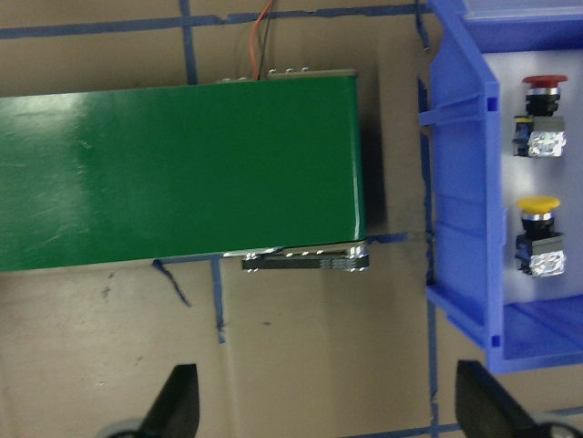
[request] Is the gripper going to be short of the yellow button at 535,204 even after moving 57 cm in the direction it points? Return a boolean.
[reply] False
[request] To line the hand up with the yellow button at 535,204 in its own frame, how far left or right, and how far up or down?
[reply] Right 226 mm, then up 43 mm
